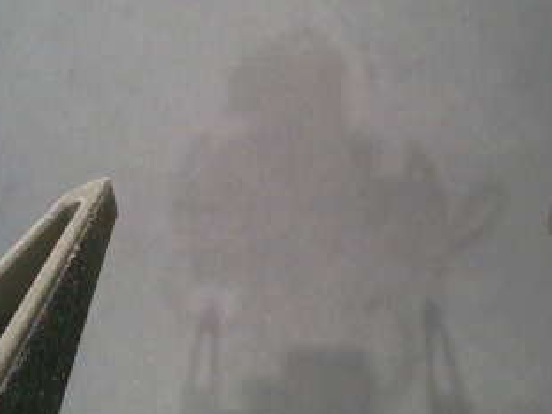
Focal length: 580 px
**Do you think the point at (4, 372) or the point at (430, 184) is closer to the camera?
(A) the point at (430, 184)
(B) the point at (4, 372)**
(B) the point at (4, 372)

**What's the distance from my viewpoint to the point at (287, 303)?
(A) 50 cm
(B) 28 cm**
(B) 28 cm

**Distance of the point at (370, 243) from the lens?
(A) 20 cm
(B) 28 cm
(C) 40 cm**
(B) 28 cm

